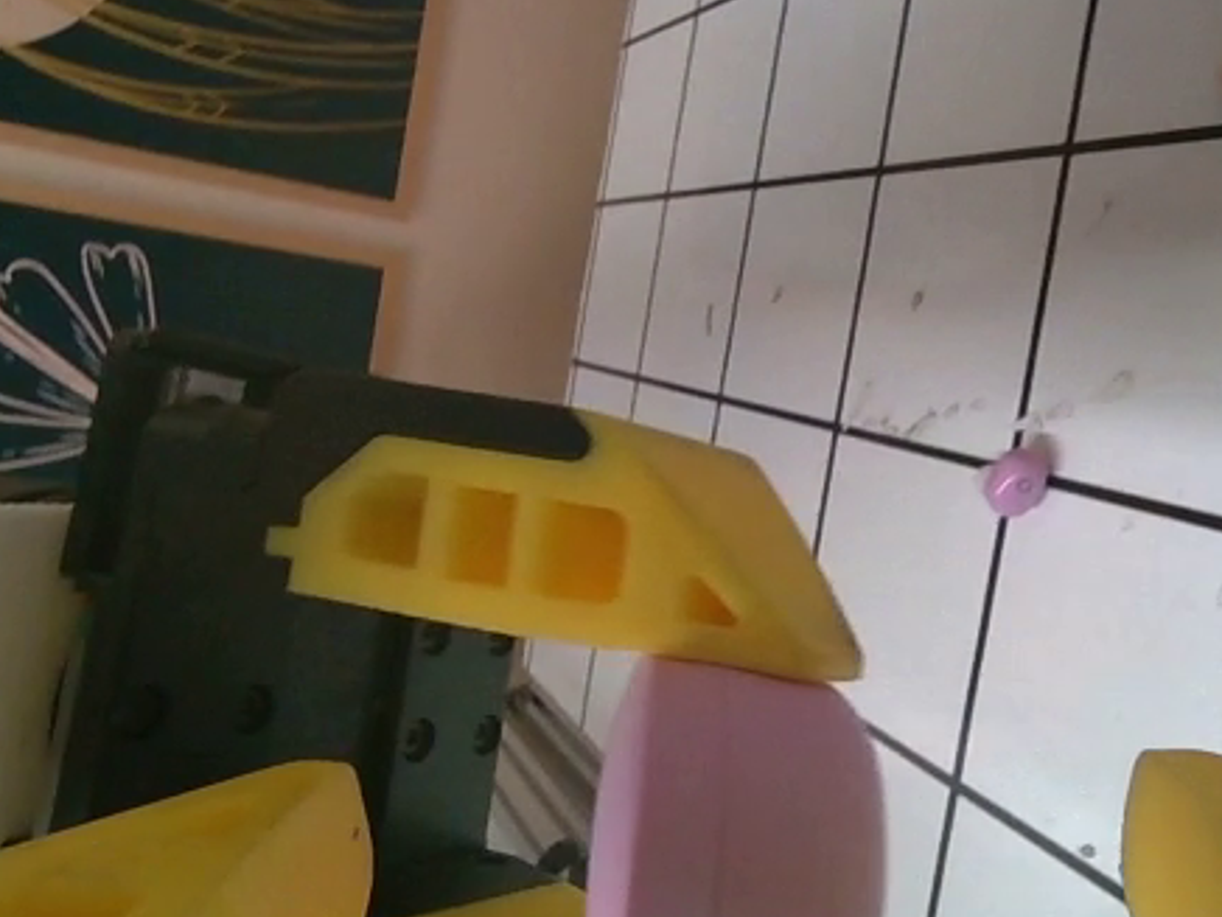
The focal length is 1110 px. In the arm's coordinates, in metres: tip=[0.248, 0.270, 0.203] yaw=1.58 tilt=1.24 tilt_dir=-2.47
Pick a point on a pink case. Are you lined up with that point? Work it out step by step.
Pink case: at (735, 848)
Spot straight below the gripper: (848, 812)
Offset right in the picture ~ -0.007 m
Offset up in the picture ~ -0.003 m
Picture right, in the arm's axes = (cos(yaw), sin(yaw)) = (cos(1.58), sin(1.58)) = (-0.009, 1.000)
Picture up, in the arm's axes = (-sin(yaw), cos(yaw)) = (-1.000, -0.009)
Move = offset right * picture right + offset up * picture up = -0.007 * (-0.009, 1.000) + (-0.003) * (-1.000, -0.009) = (0.003, -0.007) m
Goal = tip + move = (0.248, 0.270) + (0.003, -0.007) = (0.251, 0.263) m
Length of the move = sqrt(0.003**2 + (-0.007)**2) = 0.008 m
Lined up (within 0.02 m)? 0.008 < 0.02, so yes
